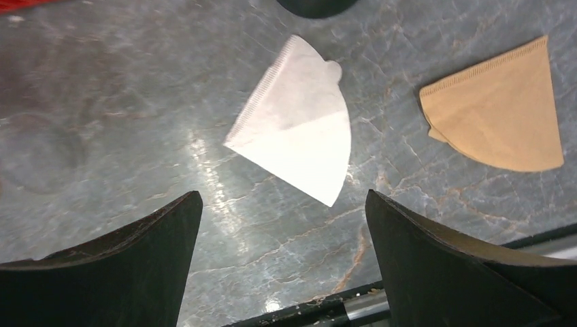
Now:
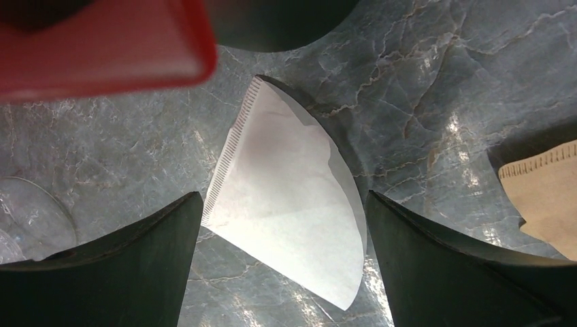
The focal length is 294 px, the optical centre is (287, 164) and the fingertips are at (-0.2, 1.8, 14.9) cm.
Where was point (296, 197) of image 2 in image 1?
[312, 110]
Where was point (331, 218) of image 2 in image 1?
[335, 122]
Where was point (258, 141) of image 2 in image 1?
[290, 74]
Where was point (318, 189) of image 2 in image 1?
[329, 103]
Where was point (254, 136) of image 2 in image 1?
[288, 71]
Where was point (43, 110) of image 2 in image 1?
[98, 45]
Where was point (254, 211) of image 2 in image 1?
[278, 125]
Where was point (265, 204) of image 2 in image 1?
[287, 119]
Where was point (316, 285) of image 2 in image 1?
[312, 187]
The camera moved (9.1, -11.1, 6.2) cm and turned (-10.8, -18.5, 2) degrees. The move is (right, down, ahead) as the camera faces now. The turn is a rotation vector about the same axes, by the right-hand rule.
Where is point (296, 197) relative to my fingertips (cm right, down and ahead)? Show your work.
Same point in image 1: (312, 110)
Lens distortion: small
With the camera's turn undone = (312, 110) rotated by (10.8, 18.5, -2) degrees = (416, 39)
Disparity in y = 39 − 197 = -158 px
Pixels from centre = 39 − 164 = -125 px
Depth = (focal length × move down − pixels from centre × move ahead) / disparity = (294 × (-11.1) − (-125) × 6.2) / (-158) = (-3263.4 − (-775)) / (-158) = -2488.4 / (-158) = 15.7 cm
Right of the camera = (x − centre x) × depth / focal length = (296 − 287) × 15.7 / 294 = 0.5 cm
Down from the camera = (y − centre y) × depth / focal length = (197 − 164) × 15.7 / 294 = 1.8 cm
Offset = (right, down, depth) − fingertips = (0.5, 1.8, 15.7) − (-0.2, 1.8, 14.9) = (0.7, 0.0, 0.8) cm
Between the fingers? yes
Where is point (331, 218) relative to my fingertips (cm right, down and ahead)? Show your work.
Same point in image 1: (335, 122)
Lens distortion: small
With the camera's turn undone = (335, 122) rotated by (10.8, 18.5, -2) degrees = (445, 50)
Disparity in y = 50 − 218 = -168 px
Pixels from centre = 50 − 164 = -114 px
Depth = (focal length × move down − pixels from centre × move ahead) / disparity = (294 × (-11.1) − (-114) × 6.2) / (-168) = (-3263.4 − (-706.8)) / (-168) = -2556.6 / (-168) = 15.2 cm
Right of the camera = (x − centre x) × depth / focal length = (331 − 287) × 15.2 / 294 = 2.3 cm
Down from the camera = (y − centre y) × depth / focal length = (218 − 164) × 15.2 / 294 = 2.8 cm
Offset = (right, down, depth) − fingertips = (2.3, 2.8, 15.2) − (-0.2, 1.8, 14.9) = (2.5, 1.0, 0.3) cm
Between the fingers? maybe
